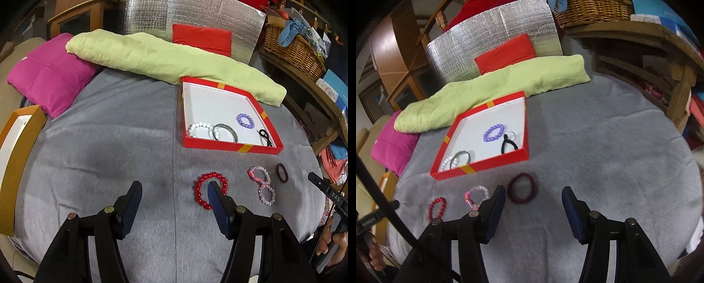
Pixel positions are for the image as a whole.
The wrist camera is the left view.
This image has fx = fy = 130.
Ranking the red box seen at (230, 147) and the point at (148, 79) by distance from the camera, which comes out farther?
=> point at (148, 79)
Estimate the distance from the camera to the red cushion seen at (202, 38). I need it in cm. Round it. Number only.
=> 63
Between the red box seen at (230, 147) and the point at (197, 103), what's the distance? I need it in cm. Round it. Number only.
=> 16
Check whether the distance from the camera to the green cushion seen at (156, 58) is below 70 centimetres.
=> yes
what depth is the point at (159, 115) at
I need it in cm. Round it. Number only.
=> 30
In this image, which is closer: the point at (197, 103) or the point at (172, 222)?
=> point at (172, 222)
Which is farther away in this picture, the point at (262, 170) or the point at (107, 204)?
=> point at (262, 170)
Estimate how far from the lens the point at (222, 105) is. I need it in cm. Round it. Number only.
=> 35
